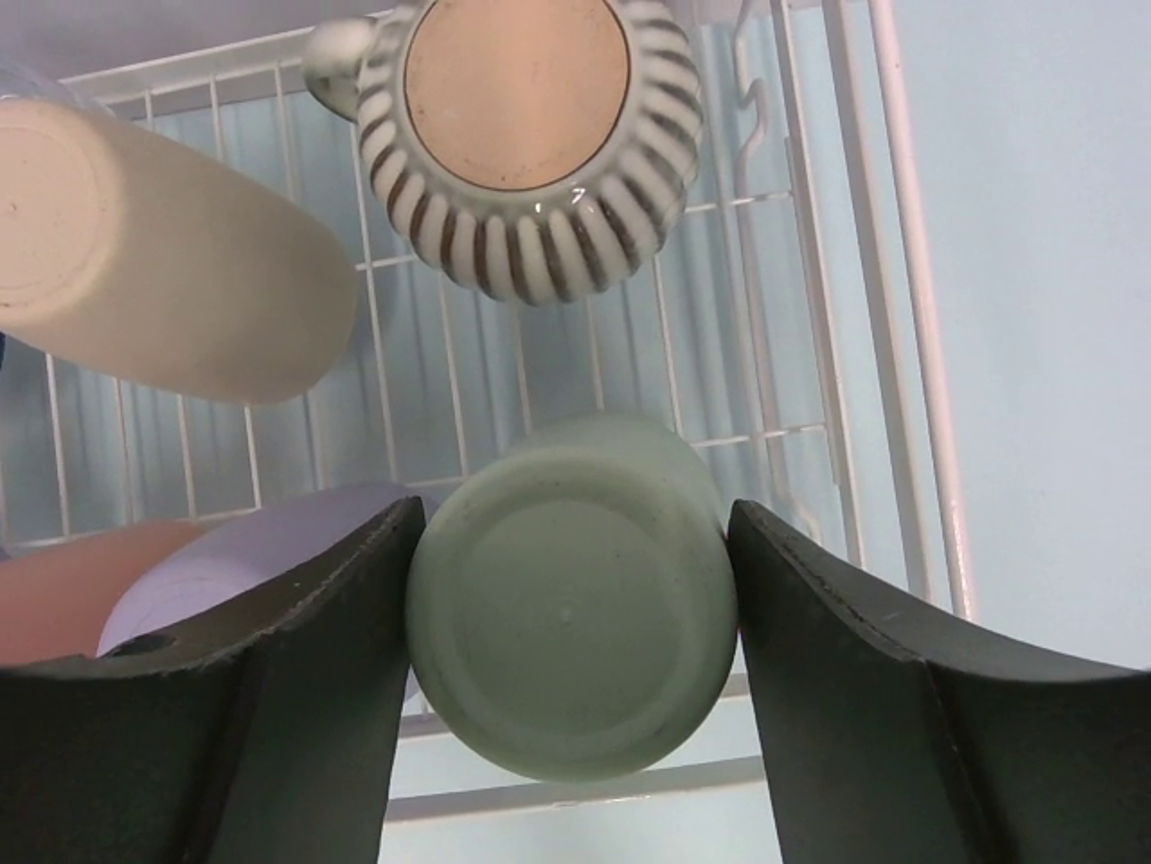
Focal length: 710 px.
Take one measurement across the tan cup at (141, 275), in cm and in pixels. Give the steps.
Actual span ≈ 6.4 cm
Opposite edges: (99, 371), (198, 151)
Span in the image = √((198 - 99)² + (371 - 151)²) = 241 px
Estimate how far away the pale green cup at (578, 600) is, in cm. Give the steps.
Actual span ≈ 5.6 cm
Opposite edges: (407, 626), (732, 577)
Span in the image = √((732 - 407)² + (626 - 577)²) = 329 px
Distance = focal length × actual span / span in the image = 710 × 5.6 / 329 = 12.1 cm
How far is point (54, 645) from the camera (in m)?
0.177
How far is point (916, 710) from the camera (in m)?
0.066
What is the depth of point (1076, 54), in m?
0.282
